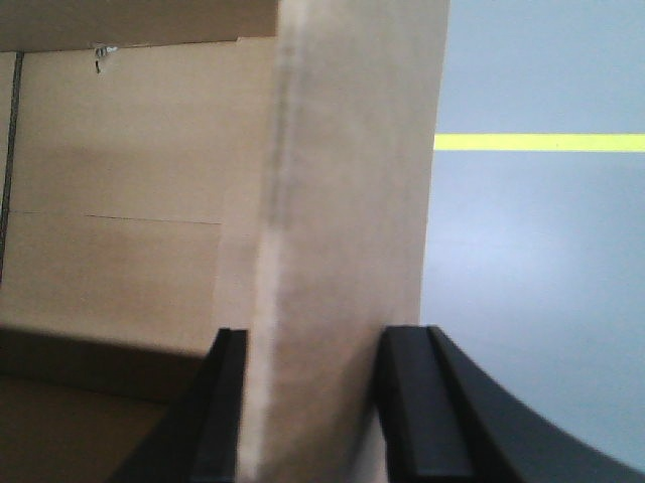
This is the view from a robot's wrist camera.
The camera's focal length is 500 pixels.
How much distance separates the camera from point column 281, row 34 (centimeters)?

The depth is 6.4 centimeters.

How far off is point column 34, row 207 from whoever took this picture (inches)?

The camera is 15.5 inches from point column 34, row 207.

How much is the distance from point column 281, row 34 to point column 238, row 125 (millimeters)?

It's about 290 millimeters.

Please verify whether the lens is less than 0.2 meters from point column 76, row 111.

no

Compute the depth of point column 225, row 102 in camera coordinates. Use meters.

Close to 0.350 meters.

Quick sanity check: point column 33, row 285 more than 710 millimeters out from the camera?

no

